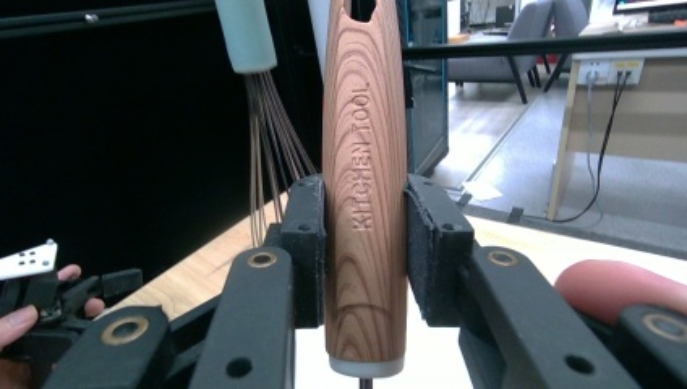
<question>camera distance: pixel (94,125) less than pixel (166,213)? Write 1 for yes and 0 for no.</question>
<answer>1</answer>
<question>Which has the larger depth value, pixel (668,247) or the wooden handle?</question>
<answer>pixel (668,247)</answer>
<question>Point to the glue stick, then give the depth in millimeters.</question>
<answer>can't see any glue stick</answer>
